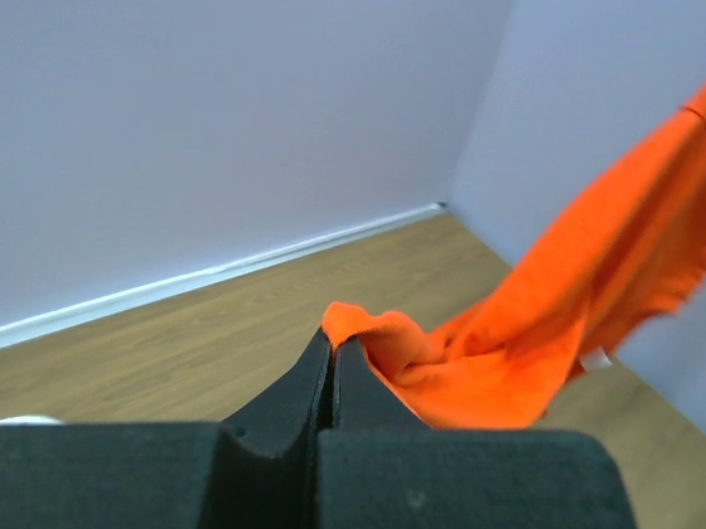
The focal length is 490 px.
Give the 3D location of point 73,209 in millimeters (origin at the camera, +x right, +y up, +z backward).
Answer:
(-369, 72, -652)

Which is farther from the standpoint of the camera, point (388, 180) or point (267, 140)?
point (388, 180)

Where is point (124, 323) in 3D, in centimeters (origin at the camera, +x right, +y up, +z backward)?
(-34.4, -8.8, -73.8)

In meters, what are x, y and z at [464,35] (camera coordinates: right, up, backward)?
(0.189, 0.386, -0.838)

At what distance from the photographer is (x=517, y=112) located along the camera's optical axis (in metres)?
0.916

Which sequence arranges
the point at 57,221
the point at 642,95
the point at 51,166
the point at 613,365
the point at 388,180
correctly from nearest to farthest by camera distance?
the point at 51,166, the point at 57,221, the point at 642,95, the point at 613,365, the point at 388,180

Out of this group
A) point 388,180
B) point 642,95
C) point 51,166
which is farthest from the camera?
point 388,180

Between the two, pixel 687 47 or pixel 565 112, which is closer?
pixel 687 47

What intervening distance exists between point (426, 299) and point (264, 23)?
0.508 m

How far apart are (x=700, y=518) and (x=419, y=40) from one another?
0.806 metres

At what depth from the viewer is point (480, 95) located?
0.961m

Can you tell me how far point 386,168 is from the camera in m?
0.950

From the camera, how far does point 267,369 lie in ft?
2.355

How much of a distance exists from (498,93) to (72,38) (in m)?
0.709

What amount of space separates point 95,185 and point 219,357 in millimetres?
288

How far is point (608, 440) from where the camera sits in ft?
2.364

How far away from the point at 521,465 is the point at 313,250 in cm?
90.3

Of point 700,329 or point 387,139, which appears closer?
point 700,329

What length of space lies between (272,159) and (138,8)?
0.939 ft

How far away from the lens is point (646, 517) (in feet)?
2.104

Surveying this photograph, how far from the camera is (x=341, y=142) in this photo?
841mm

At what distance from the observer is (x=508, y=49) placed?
89.1cm

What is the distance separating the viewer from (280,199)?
848 millimetres
